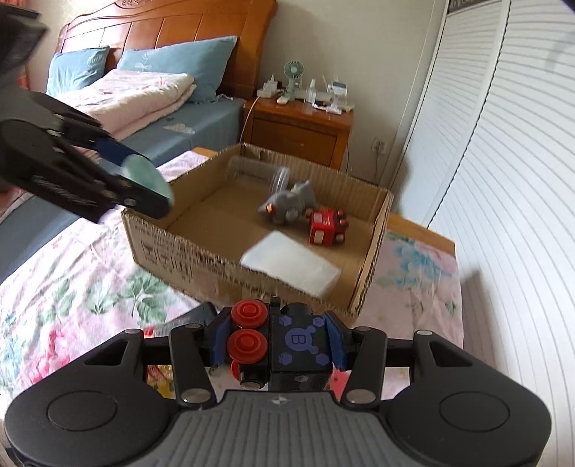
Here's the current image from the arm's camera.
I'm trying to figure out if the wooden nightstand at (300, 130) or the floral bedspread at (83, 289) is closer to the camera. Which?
The closer one is the floral bedspread.

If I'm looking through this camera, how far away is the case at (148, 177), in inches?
About 7.4 inches from the camera.

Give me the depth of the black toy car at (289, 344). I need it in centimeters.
11.6 centimeters, roughly.

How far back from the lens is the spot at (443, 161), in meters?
Maybe 0.823 meters.

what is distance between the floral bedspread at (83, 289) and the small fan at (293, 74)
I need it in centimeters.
The distance is about 128.5 centimeters.

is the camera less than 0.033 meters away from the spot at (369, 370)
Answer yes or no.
No.

